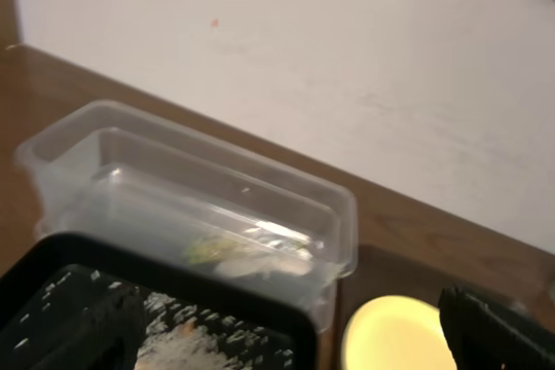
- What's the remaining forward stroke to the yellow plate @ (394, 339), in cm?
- Approx. 19.0 centimetres.
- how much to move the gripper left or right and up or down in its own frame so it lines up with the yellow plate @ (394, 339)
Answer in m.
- Move the gripper 0.118 metres to the right and 0.249 metres down.
